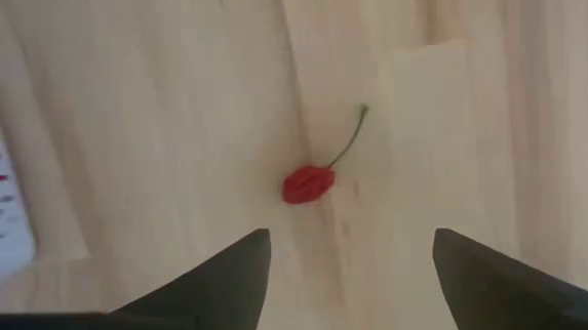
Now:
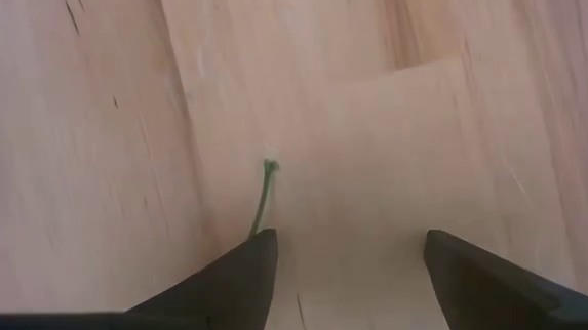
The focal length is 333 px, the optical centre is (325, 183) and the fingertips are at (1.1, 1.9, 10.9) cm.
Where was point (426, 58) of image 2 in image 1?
[443, 37]
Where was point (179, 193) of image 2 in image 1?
[284, 112]
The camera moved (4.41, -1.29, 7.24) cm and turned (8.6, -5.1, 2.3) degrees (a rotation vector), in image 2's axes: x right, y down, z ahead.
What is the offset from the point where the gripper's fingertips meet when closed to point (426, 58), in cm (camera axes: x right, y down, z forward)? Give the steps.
Same point in image 1: (443, 37)
Lens distortion: small
Without the rotation = (443, 37) rotated by (-8.6, 5.1, -2.3) degrees = (465, 84)
Parallax in x = 465 − 426 = 39 px
Pixels from centre = 465 − 325 = 140 px
Depth = (focal length × move right − pixels from centre × move ahead) / parallax = (333 × 4.41 − 140 × 7.24) / 39 = (1468.53 − 1013.6) / 39 = 454.93 / 39 = 11.7 cm
Right of the camera = (x − centre x) × depth / focal length = (426 − 325) × 11.7 / 333 = 3.5 cm
Down from the camera = (y − centre y) × depth / focal length = (58 − 183) × 11.7 / 333 = -4.4 cm
Offset = (right, down, depth) − fingertips = (3.5, -4.4, 11.7) − (1.1, 1.9, 10.9) = (2.4, -6.3, 0.8) cm
Between the fingers? no
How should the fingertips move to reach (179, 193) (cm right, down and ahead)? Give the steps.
Same point in image 1: (284, 112)
Lens distortion: small
Without the rotation = (284, 112) rotated by (-8.6, 5.1, -2.3) degrees = (313, 164)
Parallax in x = 313 − 179 = 134 px
Pixels from centre = 313 − 325 = -12 px
Depth = (focal length × move right − pixels from centre × move ahead) / parallax = (333 × 4.41 − (-12) × 7.24) / 134 = (1468.53 − (-86.88)) / 134 = 1555.41 / 134 = 11.6 cm
Right of the camera = (x − centre x) × depth / focal length = (179 − 325) × 11.6 / 333 = -5.1 cm
Down from the camera = (y − centre y) × depth / focal length = (193 − 183) × 11.6 / 333 = 0.3 cm
Offset = (right, down, depth) − fingertips = (-5.1, 0.3, 11.6) − (1.1, 1.9, 10.9) = (-6.2, -1.6, 0.7) cm
Between the fingers? no
